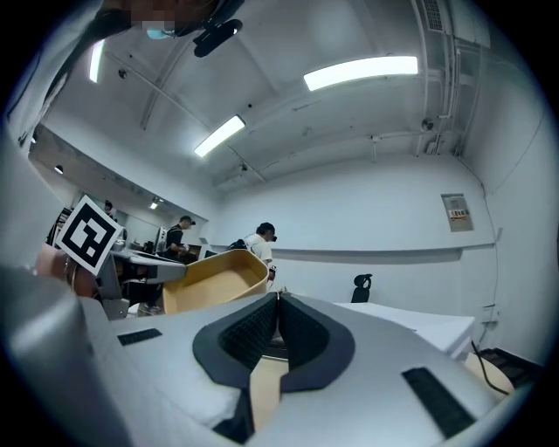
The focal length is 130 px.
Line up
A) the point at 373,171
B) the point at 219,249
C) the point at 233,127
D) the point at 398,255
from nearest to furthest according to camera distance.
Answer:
the point at 398,255 → the point at 233,127 → the point at 373,171 → the point at 219,249

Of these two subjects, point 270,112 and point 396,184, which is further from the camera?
point 270,112

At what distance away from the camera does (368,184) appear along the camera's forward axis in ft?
5.682

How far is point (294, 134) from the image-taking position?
201.0 cm

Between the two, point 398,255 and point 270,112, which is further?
point 270,112

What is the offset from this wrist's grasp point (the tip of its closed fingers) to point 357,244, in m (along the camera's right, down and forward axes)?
(1.034, 0.208, 1.463)

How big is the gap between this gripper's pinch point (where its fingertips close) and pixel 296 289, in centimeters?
203.7

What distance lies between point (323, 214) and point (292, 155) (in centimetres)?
116.3

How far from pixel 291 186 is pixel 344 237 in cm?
141.8

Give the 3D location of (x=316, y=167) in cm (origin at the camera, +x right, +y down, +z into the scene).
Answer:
(71.5, -111.1, 235.7)

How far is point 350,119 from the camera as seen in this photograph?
5.021 feet

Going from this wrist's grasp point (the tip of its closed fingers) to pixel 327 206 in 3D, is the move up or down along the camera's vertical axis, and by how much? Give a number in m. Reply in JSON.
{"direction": "up", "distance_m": 0.344}

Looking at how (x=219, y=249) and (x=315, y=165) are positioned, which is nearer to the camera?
(x=315, y=165)

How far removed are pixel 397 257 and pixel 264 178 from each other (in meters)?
2.896

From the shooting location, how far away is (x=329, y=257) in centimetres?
181.4

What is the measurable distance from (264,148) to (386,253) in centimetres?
271.7

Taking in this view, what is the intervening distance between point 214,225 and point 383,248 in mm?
3923

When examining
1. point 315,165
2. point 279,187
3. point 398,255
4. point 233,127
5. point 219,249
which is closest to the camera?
point 398,255

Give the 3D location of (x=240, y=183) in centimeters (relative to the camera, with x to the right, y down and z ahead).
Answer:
(-101.3, -108.1, 329.1)

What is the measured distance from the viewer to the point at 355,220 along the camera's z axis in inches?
66.48

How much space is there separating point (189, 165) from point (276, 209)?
8.922ft

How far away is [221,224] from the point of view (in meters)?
3.389

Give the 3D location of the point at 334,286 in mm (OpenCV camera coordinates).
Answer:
(763, 850, 1633)

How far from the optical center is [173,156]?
8.471ft

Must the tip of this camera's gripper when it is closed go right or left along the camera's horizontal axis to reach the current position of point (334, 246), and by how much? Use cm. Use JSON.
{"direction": "right", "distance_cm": 76.5}

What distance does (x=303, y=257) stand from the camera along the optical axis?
2021 mm

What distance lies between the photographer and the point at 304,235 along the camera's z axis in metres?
2.030
